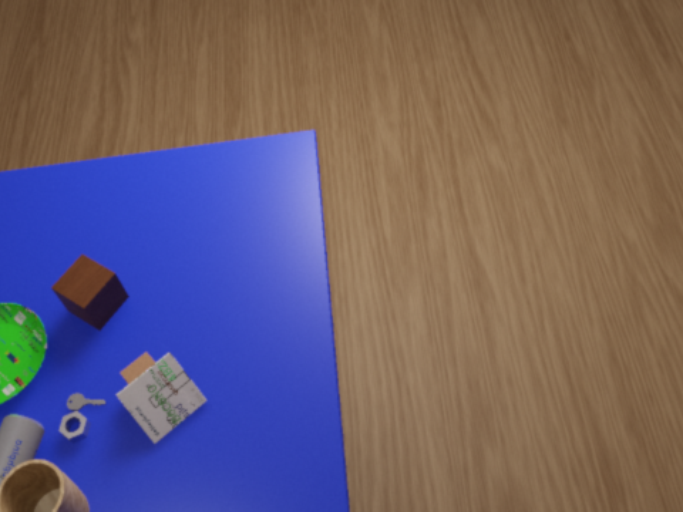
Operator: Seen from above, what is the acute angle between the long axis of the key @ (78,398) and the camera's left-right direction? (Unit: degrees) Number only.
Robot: 3
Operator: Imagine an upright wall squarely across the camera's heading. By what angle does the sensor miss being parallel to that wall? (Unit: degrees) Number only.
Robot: 56
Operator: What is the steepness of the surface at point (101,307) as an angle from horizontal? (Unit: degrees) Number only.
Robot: 90
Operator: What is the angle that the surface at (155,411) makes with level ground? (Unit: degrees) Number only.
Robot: 39
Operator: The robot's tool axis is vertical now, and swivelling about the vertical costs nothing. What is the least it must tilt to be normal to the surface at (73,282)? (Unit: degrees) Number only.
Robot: 0
